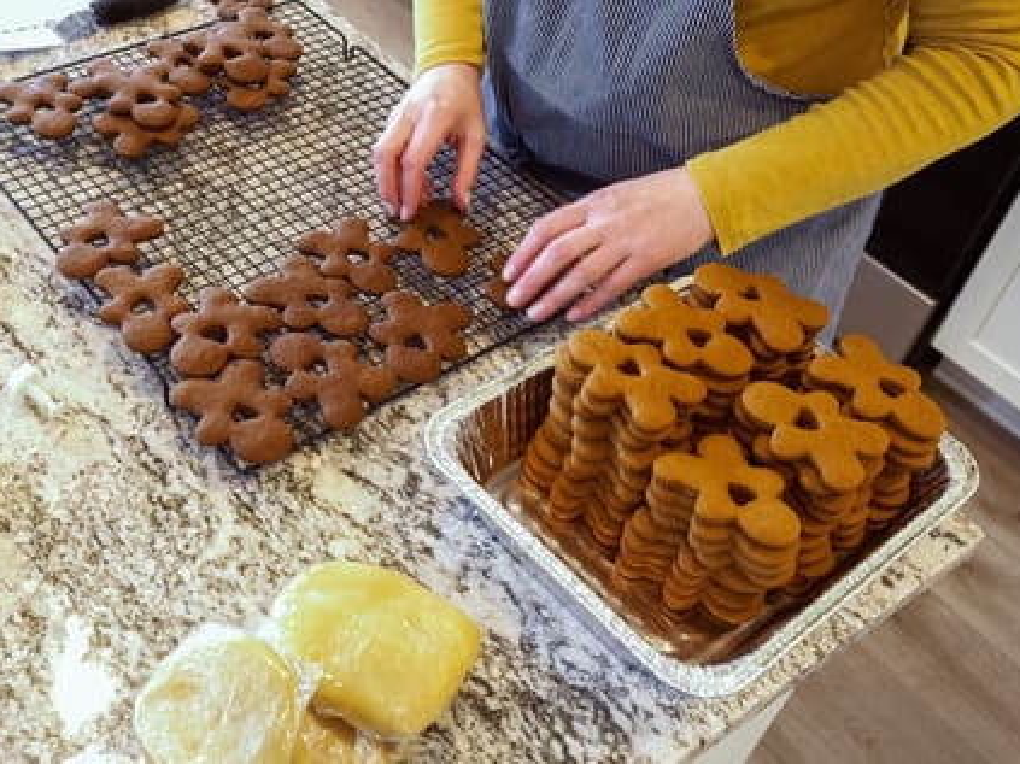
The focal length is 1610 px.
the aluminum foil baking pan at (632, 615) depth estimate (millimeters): 1070
